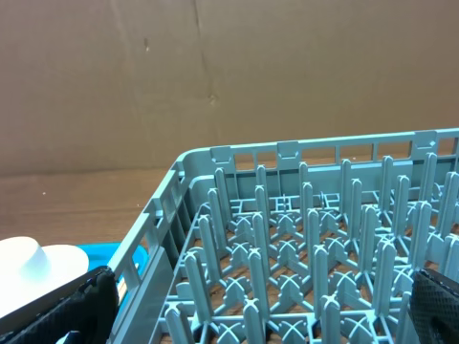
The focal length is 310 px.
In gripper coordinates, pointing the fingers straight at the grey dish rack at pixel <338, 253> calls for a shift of 3 in right and 7 in down.
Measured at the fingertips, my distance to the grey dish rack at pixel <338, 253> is 11 in.
